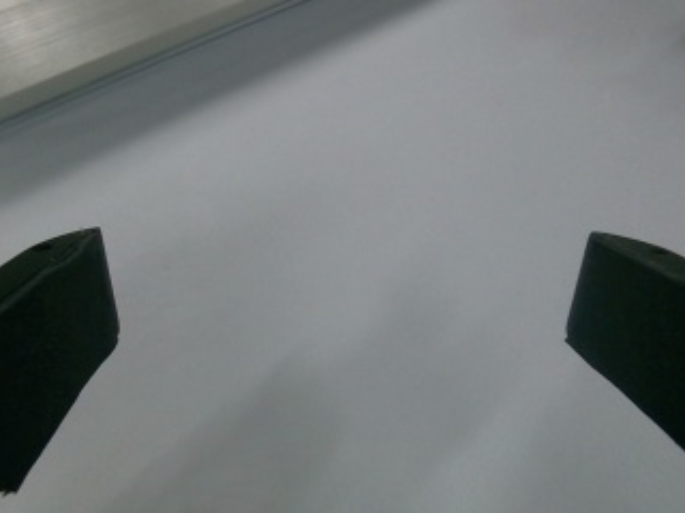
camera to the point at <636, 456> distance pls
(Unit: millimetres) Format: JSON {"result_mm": 142}
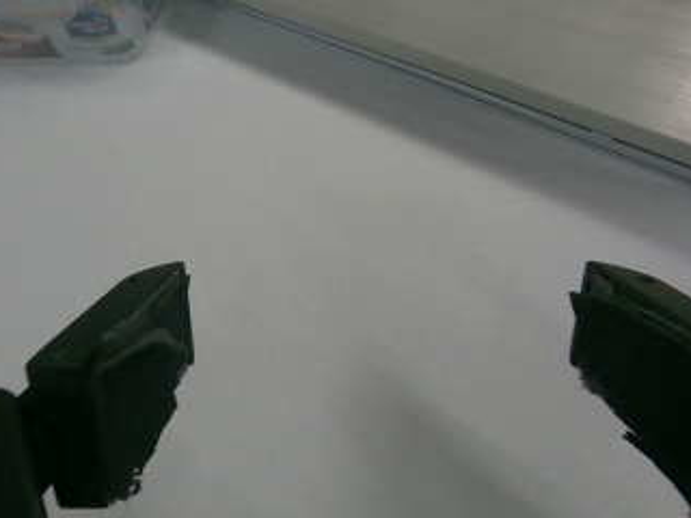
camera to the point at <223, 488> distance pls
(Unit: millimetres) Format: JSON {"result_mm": 132}
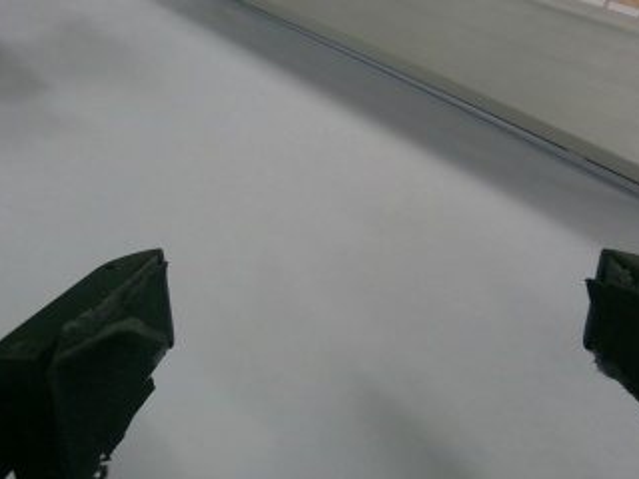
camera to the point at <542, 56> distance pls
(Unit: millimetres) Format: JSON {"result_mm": 270}
